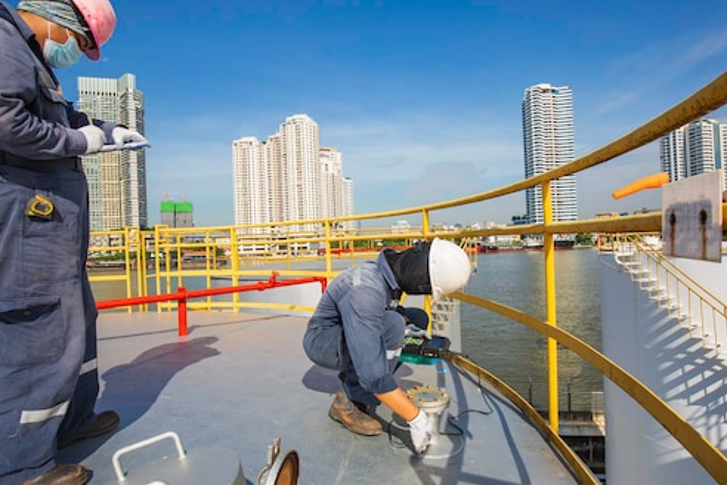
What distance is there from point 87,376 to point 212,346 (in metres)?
2.03

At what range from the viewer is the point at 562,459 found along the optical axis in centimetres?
189

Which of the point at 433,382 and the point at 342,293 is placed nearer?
the point at 342,293

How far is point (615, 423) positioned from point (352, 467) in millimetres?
7814

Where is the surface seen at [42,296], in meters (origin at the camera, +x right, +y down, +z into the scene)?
(-1.09, 0.18, 1.56)

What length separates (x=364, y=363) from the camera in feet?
6.09

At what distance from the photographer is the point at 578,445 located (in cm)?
1743

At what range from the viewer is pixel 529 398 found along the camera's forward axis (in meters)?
18.9

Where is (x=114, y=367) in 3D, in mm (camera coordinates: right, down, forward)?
(-1821, 915, 3347)

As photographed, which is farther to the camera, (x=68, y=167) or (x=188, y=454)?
(x=68, y=167)

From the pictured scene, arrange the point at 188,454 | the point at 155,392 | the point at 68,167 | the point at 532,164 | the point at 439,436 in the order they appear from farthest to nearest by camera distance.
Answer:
1. the point at 532,164
2. the point at 155,392
3. the point at 439,436
4. the point at 68,167
5. the point at 188,454

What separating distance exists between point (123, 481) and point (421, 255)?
1.37 metres

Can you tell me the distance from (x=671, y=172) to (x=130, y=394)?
9.71ft

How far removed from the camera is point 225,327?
16.3ft

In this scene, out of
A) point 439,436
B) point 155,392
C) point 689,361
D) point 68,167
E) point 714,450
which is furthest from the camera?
point 689,361

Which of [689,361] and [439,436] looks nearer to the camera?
[439,436]

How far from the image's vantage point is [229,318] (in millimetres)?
5652

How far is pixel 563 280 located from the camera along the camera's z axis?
4415 cm

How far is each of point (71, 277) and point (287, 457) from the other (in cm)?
103

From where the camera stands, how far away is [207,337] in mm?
4387

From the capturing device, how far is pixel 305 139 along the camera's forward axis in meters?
65.8

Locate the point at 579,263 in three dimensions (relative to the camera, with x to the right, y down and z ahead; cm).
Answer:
(3066, 303, 6330)

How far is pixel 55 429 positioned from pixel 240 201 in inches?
2763
